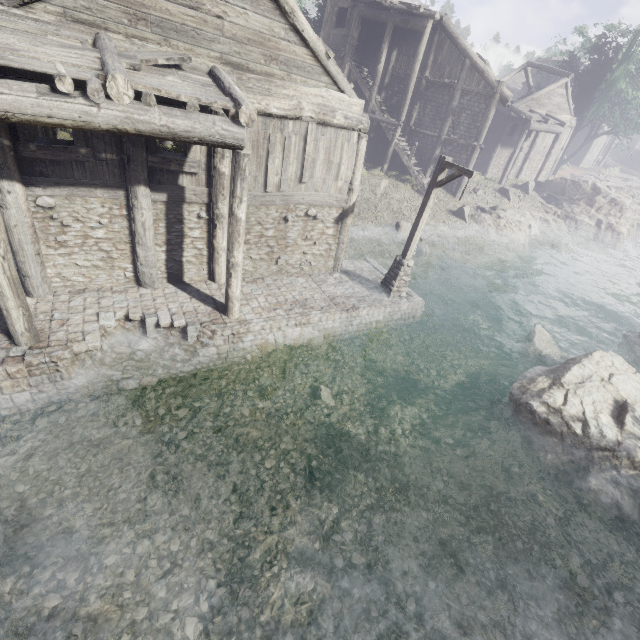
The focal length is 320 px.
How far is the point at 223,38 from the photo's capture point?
24.5ft

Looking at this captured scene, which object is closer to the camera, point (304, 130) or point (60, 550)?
point (60, 550)

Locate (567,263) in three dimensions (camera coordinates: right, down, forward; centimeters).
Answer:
(1654, -378, 2139)

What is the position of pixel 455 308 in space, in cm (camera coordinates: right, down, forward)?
(612, -52, 1445)

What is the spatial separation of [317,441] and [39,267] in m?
8.35

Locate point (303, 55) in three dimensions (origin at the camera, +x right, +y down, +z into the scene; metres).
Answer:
(-0.43, -6.97, 8.43)

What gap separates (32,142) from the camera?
6895 mm

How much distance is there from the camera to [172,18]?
22.6 ft

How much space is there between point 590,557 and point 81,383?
12.3 meters

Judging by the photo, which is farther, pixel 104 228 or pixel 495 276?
pixel 495 276

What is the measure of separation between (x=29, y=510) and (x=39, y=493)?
0.30m

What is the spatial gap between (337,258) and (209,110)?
6719 millimetres

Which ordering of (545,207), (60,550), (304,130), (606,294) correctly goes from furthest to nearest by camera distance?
(545,207)
(606,294)
(304,130)
(60,550)

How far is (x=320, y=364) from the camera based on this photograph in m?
10.3

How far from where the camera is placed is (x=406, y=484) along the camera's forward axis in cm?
767

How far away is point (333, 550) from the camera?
630cm

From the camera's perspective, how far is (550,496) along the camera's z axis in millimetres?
8055

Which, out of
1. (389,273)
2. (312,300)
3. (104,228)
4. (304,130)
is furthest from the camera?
(389,273)

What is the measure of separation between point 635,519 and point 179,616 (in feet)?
33.7

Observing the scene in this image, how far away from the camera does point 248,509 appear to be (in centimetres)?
662

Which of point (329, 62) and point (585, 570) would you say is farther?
point (329, 62)

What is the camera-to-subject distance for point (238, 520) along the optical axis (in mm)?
6434

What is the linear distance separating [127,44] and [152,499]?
9.47 metres
